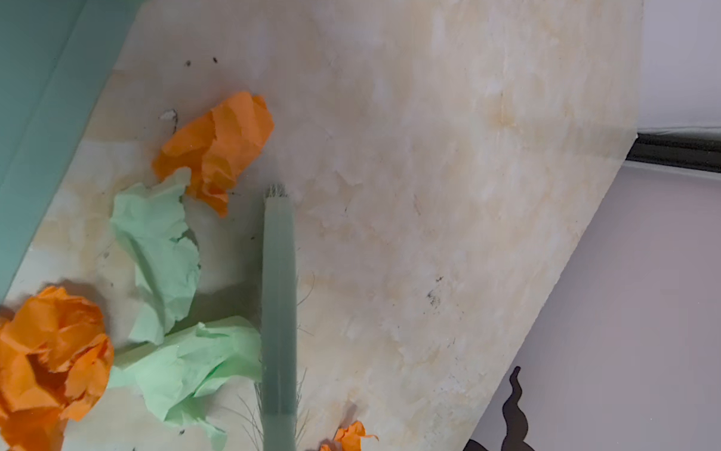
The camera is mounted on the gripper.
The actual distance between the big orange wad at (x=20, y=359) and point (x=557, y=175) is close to 50 centimetres.
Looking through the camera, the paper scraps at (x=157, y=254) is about 16 centimetres away.
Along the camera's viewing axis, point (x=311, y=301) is 25 centimetres out.
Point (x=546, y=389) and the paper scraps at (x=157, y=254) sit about 59 centimetres from each other.
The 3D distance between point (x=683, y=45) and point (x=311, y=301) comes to 61 centimetres.
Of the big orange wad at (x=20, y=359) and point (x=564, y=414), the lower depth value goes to the big orange wad at (x=20, y=359).
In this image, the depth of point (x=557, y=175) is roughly 49 centimetres.
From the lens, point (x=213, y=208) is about 18 centimetres away.
